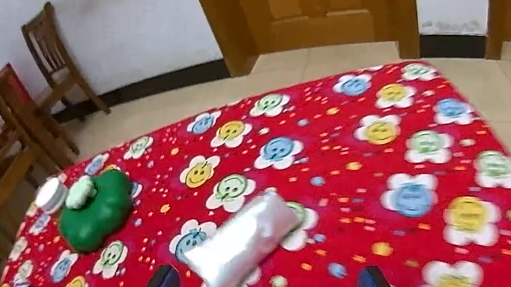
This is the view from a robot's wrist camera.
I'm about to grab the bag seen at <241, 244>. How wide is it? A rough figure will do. Approximately 3 centimetres.
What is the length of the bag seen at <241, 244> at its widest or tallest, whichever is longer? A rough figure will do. About 7 centimetres, I think.
